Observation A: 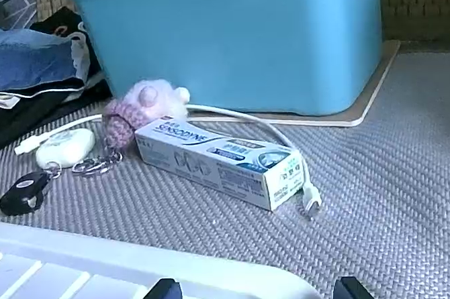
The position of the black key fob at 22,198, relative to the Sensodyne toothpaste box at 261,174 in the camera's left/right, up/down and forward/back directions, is 15.8 cm to the left, 1.6 cm down and 5.1 cm forward.
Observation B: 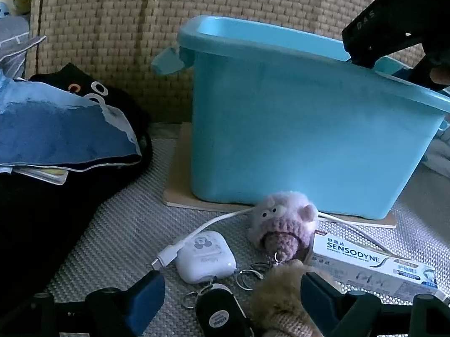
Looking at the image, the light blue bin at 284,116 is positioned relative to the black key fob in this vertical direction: up.
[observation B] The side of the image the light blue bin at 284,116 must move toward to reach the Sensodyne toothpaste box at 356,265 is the right.
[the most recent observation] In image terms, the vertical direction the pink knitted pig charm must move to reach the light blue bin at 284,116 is up.
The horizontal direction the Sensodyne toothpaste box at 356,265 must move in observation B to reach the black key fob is left.
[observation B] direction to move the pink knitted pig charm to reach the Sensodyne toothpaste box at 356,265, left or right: right
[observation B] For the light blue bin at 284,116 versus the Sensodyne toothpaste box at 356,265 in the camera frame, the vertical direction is up.
